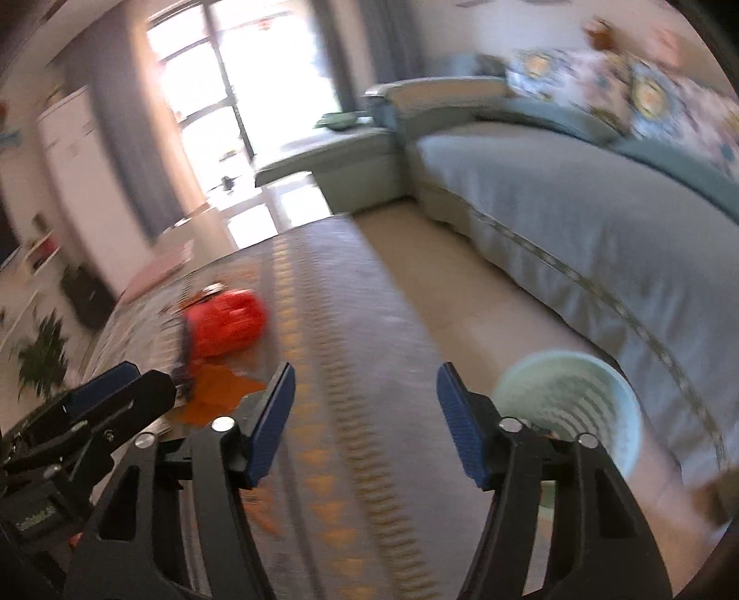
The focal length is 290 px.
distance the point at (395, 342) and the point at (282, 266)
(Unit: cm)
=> My estimate is 27.8 cm.
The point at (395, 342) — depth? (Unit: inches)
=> I'd say 12.3 in.
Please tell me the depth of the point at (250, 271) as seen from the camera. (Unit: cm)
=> The camera is 51.1 cm from the point at (250, 271).
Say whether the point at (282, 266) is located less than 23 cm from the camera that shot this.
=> No
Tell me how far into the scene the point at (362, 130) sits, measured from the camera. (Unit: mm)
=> Estimated at 1291 mm.
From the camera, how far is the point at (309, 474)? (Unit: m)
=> The point at (309, 474) sits about 0.214 m away.
